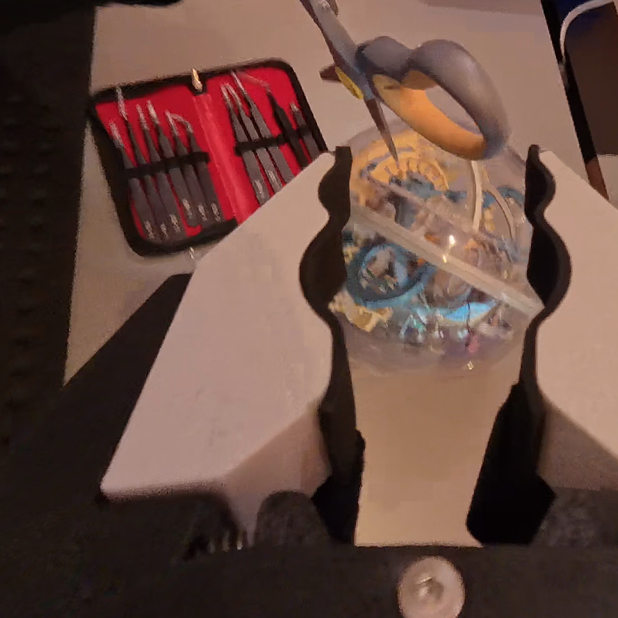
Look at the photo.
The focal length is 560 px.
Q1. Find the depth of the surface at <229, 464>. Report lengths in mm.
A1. From where the picture was taken, the surface at <229, 464> is about 71 mm away.

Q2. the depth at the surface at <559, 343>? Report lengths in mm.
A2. The depth of the surface at <559, 343> is 75 mm.

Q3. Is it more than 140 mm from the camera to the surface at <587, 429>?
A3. no

